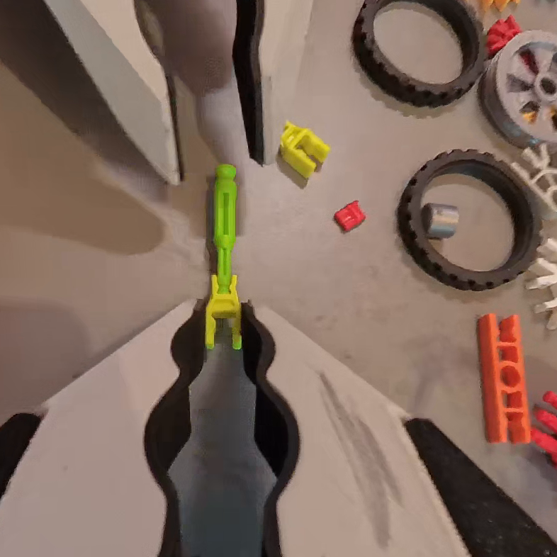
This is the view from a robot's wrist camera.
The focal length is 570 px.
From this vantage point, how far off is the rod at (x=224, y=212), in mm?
159
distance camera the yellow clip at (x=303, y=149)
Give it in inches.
7.2
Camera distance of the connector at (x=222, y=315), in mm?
152
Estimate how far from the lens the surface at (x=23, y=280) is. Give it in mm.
147
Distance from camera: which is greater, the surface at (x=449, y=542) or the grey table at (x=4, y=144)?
grey table at (x=4, y=144)
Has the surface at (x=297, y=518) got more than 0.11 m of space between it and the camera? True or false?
false
